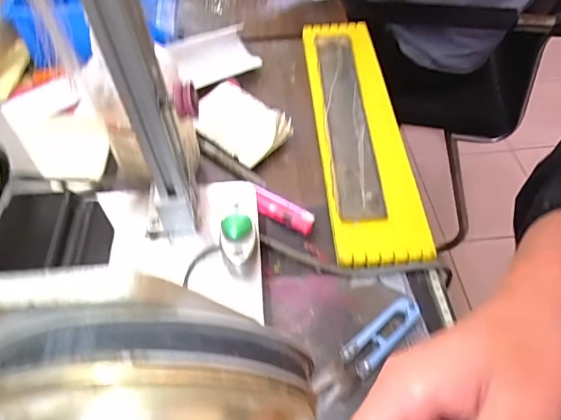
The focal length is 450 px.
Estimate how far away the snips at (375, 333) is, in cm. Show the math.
Edge pixels: (345, 364), (411, 298)
Real span ≈ 7.0 cm
Apparent span = √((411 − 345)² + (364 − 298)²) = 93 px
Distance = focal length × real span / apparent span = 450 × 7.0 / 93 = 33.9 cm
